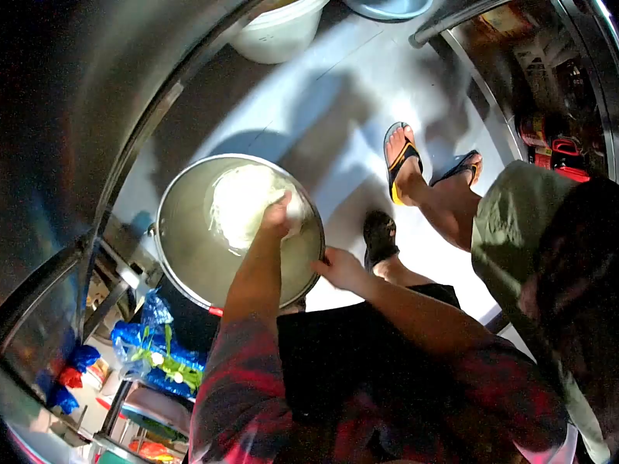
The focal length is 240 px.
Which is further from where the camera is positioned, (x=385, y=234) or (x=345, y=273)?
(x=385, y=234)

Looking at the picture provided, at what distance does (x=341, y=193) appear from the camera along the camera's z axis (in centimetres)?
73.3

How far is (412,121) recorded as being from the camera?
25.45 inches

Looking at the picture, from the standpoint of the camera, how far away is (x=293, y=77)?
594mm

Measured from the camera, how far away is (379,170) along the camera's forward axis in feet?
2.315

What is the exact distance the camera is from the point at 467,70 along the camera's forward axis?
56.1 centimetres

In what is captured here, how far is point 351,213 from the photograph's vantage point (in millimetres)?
739

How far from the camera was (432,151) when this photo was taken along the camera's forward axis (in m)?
0.693

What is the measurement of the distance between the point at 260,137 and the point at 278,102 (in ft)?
0.385

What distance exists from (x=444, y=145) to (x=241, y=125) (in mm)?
665

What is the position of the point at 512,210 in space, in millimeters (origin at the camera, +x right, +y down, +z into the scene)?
(249, -28, 212)

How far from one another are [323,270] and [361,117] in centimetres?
48.0

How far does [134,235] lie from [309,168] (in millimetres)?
727

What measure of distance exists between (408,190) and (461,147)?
0.309 m

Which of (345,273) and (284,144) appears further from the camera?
(284,144)

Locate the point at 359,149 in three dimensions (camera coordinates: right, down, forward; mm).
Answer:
(150, -253, 685)

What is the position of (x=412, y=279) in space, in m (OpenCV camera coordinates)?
(0.285, 0.132, 0.607)

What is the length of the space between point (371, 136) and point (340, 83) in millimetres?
190

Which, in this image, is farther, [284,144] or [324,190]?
[324,190]

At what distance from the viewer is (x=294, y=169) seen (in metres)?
0.702

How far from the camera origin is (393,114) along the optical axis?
2.098 ft
